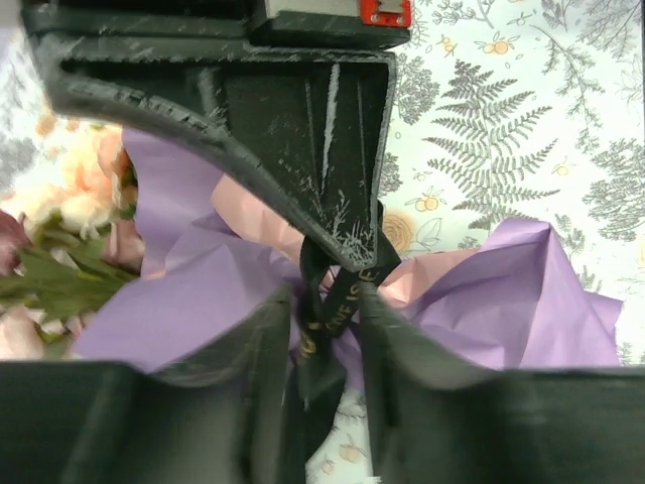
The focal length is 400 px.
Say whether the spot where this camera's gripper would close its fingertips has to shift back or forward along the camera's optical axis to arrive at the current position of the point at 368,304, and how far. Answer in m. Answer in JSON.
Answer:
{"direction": "back", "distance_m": 0.025}

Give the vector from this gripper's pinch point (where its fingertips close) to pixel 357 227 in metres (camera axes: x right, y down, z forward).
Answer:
(0.013, -0.026, 0.003)

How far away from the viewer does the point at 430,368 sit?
2.87 inches

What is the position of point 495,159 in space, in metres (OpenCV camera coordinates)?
(0.132, -0.066, 0.312)

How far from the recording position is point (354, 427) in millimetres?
280

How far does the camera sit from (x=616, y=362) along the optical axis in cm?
20.7

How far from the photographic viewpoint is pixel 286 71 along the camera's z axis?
0.121 metres

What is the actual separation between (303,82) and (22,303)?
0.269 meters

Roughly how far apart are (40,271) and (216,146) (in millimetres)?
221

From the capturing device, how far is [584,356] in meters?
0.204

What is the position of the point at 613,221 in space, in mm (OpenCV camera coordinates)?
(203, -16, 278)

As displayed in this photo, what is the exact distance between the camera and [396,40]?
12.2cm

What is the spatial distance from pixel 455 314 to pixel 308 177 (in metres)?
0.132

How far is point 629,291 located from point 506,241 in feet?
0.397

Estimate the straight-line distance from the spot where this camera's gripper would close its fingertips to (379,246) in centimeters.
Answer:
3.3

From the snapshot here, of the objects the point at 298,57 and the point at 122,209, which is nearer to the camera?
the point at 298,57

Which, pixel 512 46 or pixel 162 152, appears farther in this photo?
pixel 512 46

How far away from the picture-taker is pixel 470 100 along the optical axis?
33.2cm

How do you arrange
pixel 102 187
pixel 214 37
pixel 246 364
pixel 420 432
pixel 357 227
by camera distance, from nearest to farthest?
pixel 420 432
pixel 246 364
pixel 214 37
pixel 357 227
pixel 102 187

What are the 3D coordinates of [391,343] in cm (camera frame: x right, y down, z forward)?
(1.4, 2.3, 9.0)

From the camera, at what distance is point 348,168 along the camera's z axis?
143 millimetres

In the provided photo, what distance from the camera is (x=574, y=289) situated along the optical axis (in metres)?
0.206

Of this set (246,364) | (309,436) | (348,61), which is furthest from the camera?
(309,436)

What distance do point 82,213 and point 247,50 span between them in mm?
284

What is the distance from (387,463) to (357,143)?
10.4 centimetres

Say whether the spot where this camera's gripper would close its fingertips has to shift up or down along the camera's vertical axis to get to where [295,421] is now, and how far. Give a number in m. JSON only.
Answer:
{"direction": "down", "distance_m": 0.106}

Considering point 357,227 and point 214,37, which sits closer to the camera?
point 214,37
